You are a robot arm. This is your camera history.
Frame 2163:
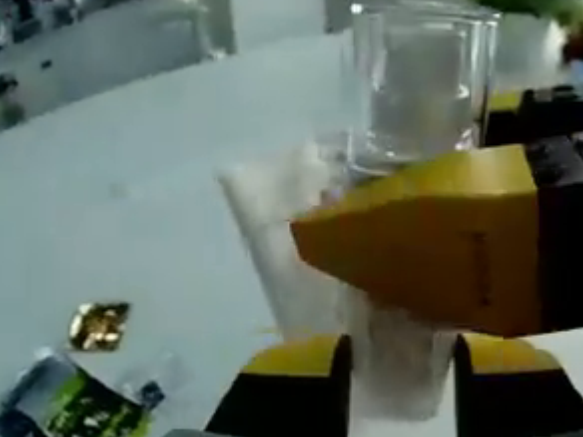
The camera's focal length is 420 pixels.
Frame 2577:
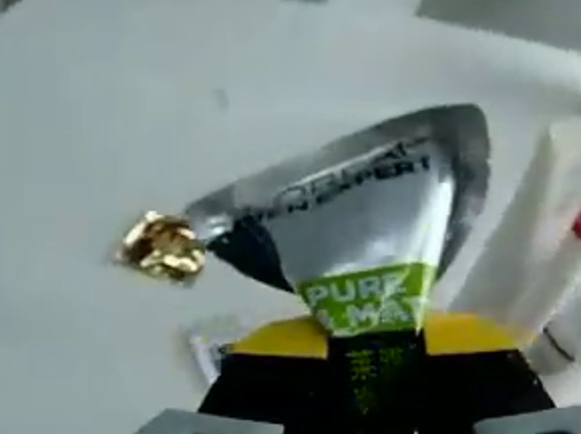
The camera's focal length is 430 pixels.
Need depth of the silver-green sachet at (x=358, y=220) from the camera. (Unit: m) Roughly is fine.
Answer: 0.10 metres.
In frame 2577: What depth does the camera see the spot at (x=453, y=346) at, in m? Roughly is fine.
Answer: 0.09 metres.
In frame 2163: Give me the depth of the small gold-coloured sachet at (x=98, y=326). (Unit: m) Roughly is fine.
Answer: 0.38 metres.
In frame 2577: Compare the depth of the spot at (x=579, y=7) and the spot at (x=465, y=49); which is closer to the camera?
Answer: The spot at (x=465, y=49).
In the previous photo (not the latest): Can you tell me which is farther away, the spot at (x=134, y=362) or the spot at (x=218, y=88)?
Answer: The spot at (x=218, y=88).
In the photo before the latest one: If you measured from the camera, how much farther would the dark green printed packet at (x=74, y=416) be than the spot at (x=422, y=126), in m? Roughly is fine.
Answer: 0.23 metres.
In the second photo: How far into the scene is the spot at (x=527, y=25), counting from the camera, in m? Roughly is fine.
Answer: 2.28 metres.
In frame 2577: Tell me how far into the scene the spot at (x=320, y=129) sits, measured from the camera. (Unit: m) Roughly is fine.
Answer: 0.48 metres.
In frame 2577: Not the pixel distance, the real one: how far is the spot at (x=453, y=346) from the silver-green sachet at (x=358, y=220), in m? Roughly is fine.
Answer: 0.04 metres.
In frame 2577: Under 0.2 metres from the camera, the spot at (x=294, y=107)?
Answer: Nope.
